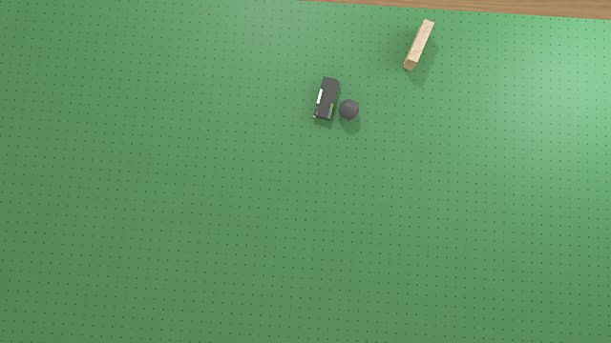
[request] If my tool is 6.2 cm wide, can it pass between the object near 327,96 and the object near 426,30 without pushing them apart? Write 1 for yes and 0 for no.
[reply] 1
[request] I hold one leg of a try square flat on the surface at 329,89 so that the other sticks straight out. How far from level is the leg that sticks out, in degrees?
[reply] 90°
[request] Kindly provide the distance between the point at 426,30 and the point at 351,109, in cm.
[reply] 20.6 cm
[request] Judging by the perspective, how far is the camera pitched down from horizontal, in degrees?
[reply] 83°
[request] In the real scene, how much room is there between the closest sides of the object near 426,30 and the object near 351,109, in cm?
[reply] 12.1 cm
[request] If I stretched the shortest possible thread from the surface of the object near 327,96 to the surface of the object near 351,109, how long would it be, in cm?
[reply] 1.0 cm
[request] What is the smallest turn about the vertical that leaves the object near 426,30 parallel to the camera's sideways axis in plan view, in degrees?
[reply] 66°
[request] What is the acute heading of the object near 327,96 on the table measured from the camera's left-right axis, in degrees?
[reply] 75°
